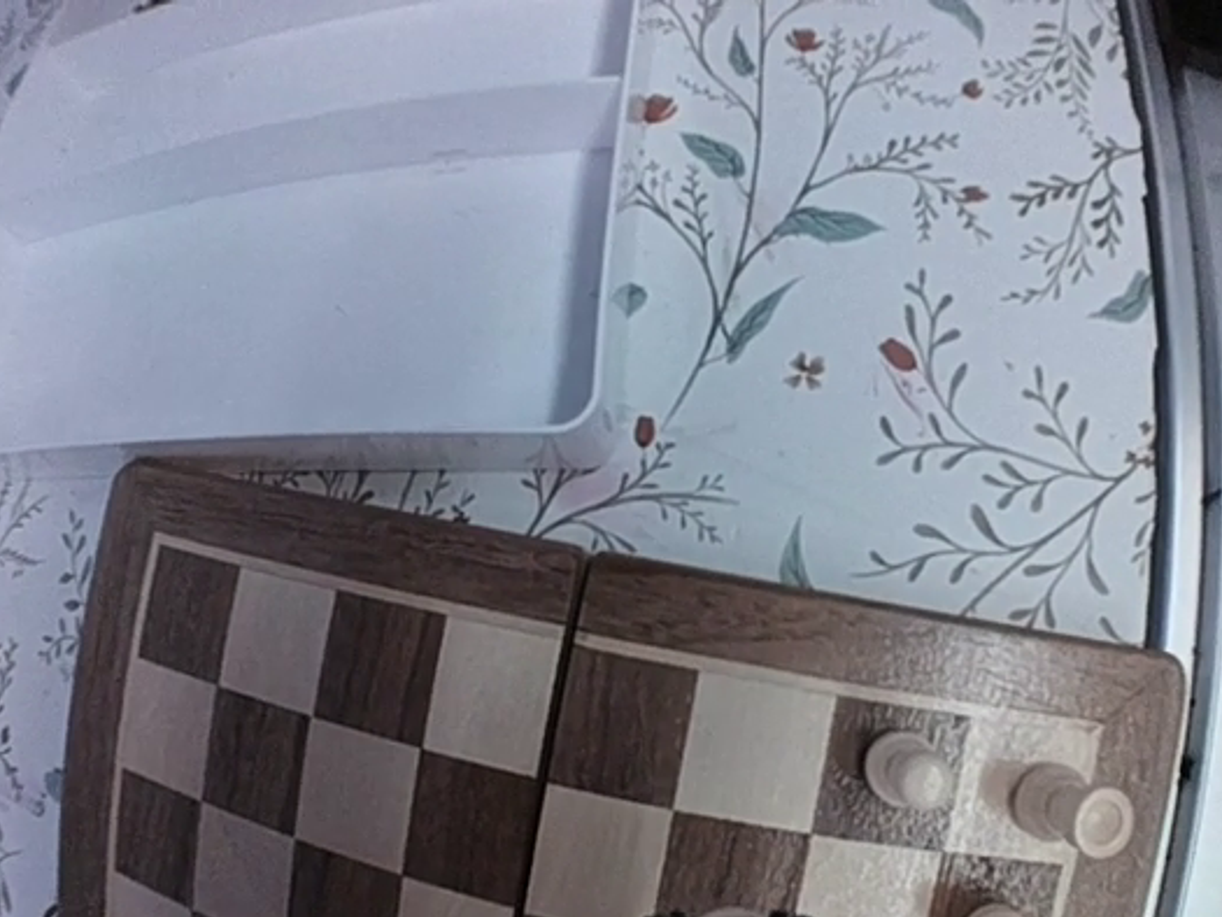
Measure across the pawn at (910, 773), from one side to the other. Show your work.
True size ≈ 1.5 cm
Opposite edges: (884, 800), (934, 750)
Size in pixels = √((934 − 884)² + (800 − 750)²) = 71 px
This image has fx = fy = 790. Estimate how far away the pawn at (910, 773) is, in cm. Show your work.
Distance from the camera = focal length × true size / size in pixels = 790 × 1.5 / 71 = 16.7 cm
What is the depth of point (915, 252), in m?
0.209
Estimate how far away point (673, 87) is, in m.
0.220
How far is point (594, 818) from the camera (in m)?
0.162
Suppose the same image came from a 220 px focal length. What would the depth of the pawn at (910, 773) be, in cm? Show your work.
Distance from the camera = focal length × true size / size in pixels = 220 × 1.5 / 71 = 4.6 cm
